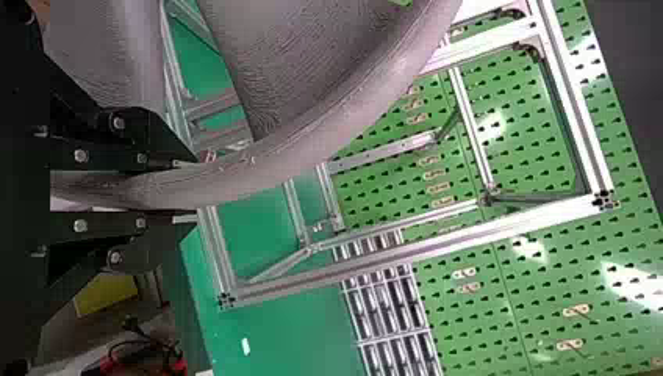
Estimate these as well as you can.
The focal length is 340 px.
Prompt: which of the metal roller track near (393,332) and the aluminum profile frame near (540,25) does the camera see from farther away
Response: The metal roller track.

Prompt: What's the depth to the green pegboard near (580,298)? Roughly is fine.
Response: Approximately 107 cm.

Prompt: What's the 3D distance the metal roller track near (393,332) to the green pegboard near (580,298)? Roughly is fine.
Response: Approximately 62 cm.

